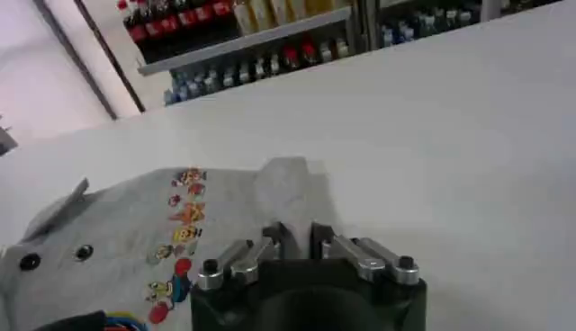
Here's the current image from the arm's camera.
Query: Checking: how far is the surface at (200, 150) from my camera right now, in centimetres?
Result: 37.3 cm
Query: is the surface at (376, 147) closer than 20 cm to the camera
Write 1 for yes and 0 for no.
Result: 0
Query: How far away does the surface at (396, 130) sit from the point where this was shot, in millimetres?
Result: 281 mm
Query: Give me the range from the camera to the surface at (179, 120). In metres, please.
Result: 0.466 m
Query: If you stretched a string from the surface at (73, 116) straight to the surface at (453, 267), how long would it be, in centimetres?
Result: 254.2 cm
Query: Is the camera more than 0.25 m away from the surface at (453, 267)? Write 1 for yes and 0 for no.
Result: 0
